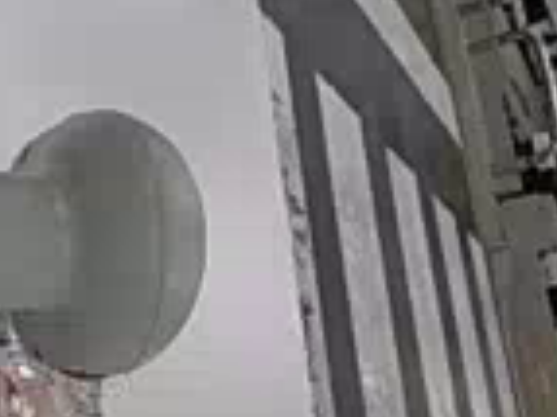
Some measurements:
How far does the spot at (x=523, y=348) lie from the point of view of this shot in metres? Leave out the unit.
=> 6.82
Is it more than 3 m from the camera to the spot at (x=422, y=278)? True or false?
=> True
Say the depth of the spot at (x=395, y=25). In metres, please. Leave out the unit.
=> 5.48
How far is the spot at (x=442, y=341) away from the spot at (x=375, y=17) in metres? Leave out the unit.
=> 1.89
